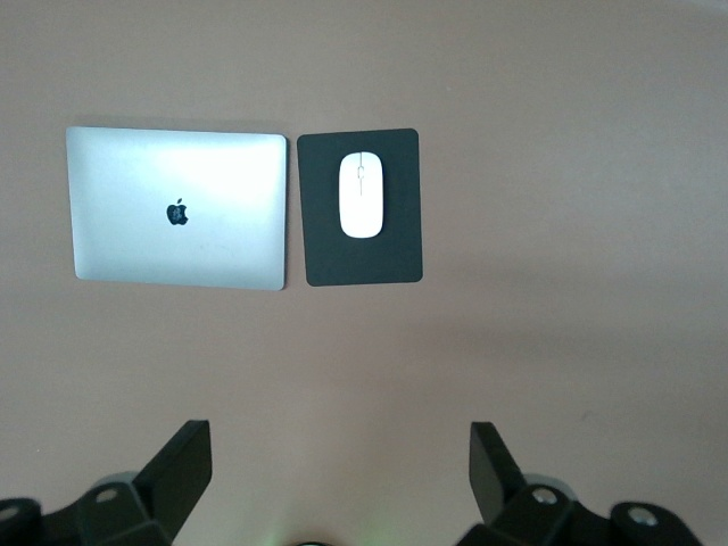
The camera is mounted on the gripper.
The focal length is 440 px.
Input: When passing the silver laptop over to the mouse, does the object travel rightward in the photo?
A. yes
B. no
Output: A
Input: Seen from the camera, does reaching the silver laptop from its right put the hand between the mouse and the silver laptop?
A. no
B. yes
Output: B
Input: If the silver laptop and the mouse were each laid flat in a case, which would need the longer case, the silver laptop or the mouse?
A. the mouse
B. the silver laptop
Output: B
